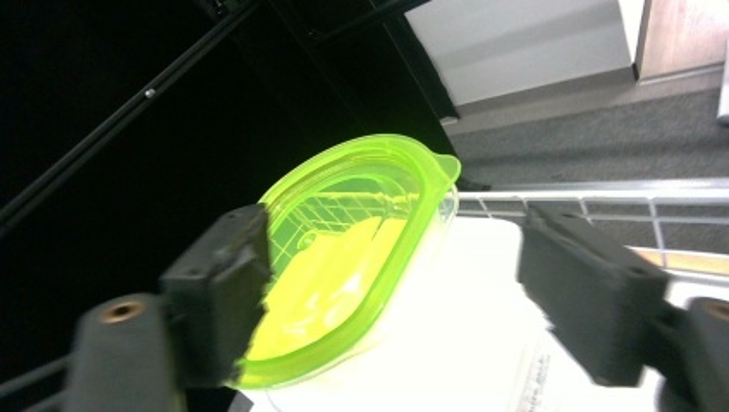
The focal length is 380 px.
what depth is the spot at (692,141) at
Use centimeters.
Approx. 110.9 cm
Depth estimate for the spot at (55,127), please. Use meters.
Approx. 0.898 m
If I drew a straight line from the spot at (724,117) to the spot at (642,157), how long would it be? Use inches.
Approx. 8.9 in
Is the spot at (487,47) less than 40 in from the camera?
No
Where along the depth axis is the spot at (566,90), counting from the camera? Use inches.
Approx. 60.5 in
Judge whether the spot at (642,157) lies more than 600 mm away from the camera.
Yes
